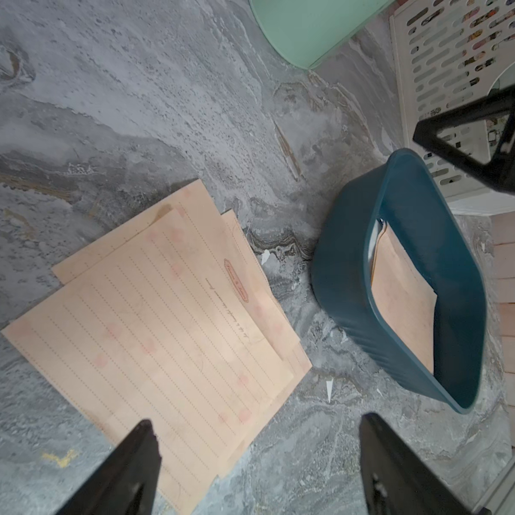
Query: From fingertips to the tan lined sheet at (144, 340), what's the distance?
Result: Around 0.101 metres
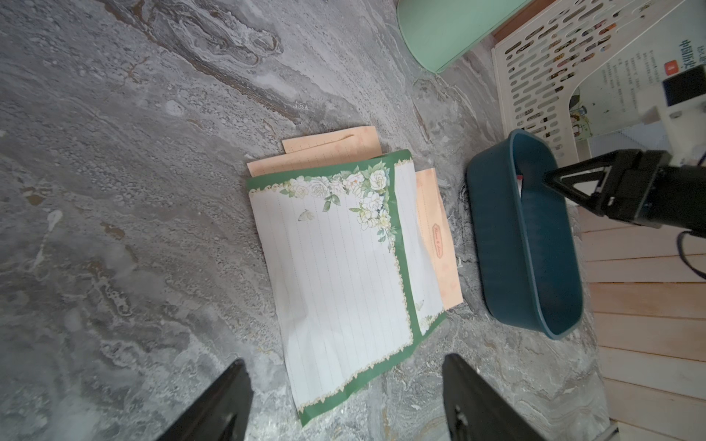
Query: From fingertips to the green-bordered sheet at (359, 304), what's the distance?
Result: Around 0.106 metres
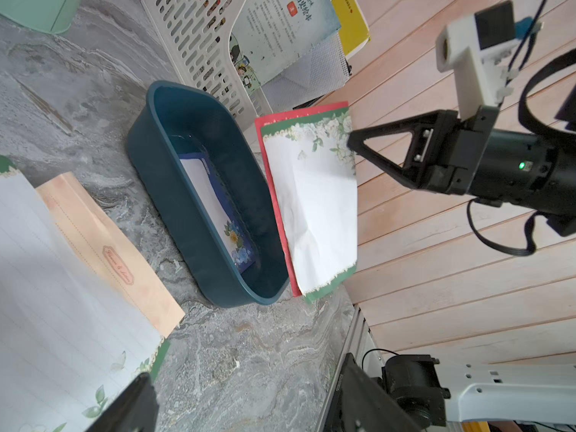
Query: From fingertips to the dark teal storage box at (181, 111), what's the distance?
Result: Around 0.298 metres
